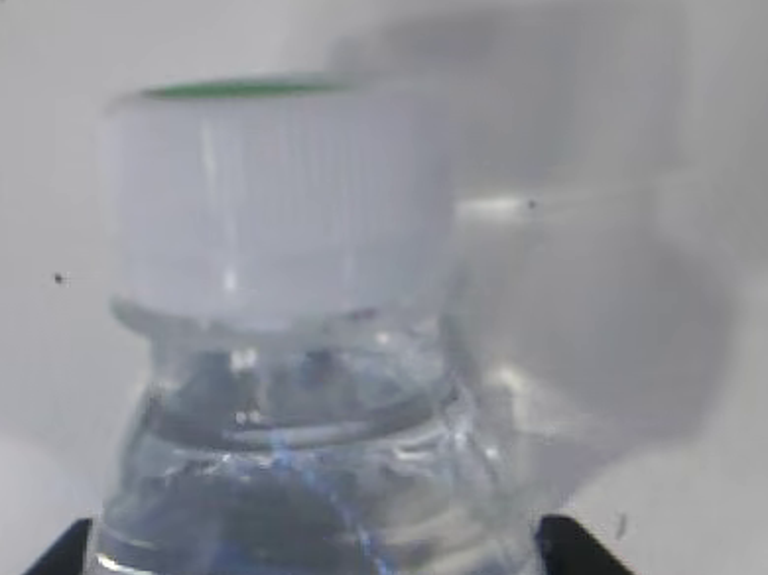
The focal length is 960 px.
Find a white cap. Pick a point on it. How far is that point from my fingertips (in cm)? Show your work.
Where the fingertips would meet: at (317, 547), depth ≈ 12.1 cm
White cap: at (276, 203), depth ≈ 11.6 cm
Ahead = object depth − fingertip depth = 11.6 − 12.1 = -0.5 cm
Right of the fingertips ≈ -0.5 cm
Down from the fingertips ≈ -4.2 cm
Total distance = √(ahead² + right² + down²) = √((-0.5)² + (-0.5)² + (-4.2)²) = 4.3 cm
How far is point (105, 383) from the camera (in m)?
0.13
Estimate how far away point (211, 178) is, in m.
0.12
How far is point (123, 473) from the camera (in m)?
0.13
